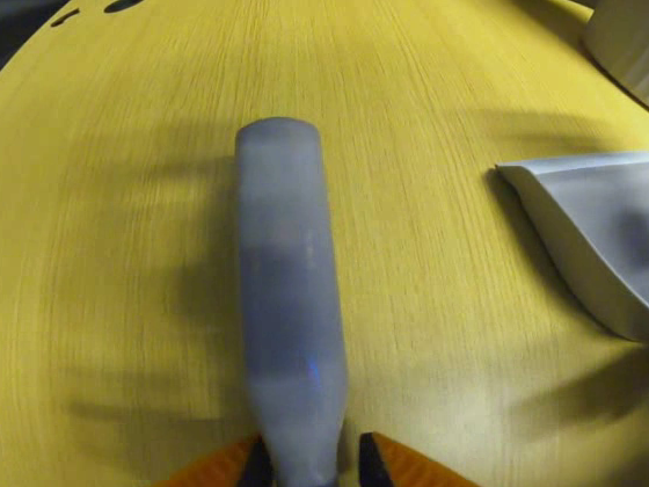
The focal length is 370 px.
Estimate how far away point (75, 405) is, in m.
0.156
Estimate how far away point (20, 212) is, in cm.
18.8
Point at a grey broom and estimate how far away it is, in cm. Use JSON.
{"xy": [289, 290], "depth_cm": 11.9}
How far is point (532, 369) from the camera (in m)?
0.168
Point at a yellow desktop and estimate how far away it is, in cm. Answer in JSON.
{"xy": [97, 255], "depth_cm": 17.8}
